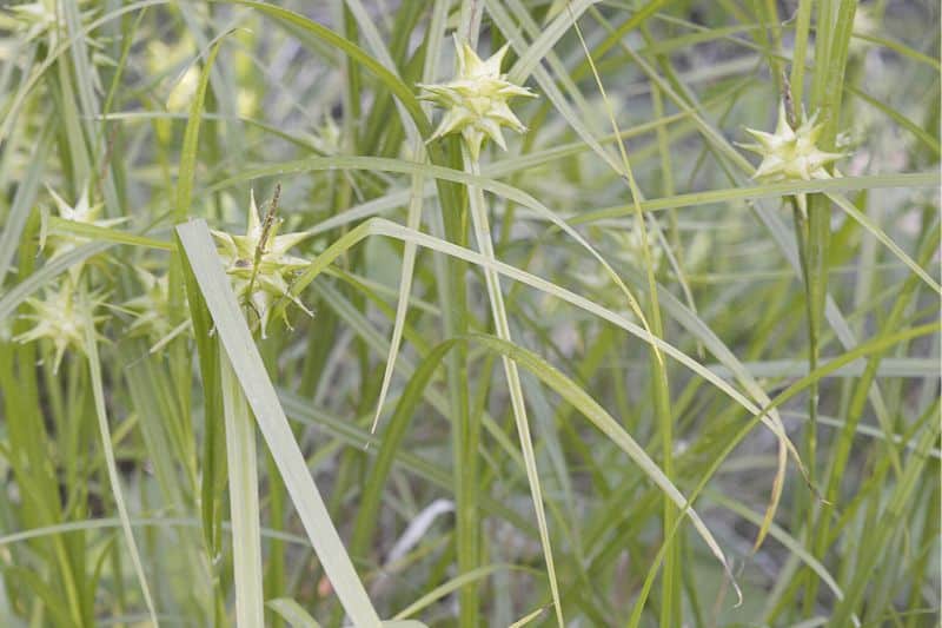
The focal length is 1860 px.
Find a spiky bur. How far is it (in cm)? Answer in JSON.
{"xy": [261, 263], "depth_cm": 50.5}
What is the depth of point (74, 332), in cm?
62.3
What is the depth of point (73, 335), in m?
0.623
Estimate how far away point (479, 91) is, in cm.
53.6
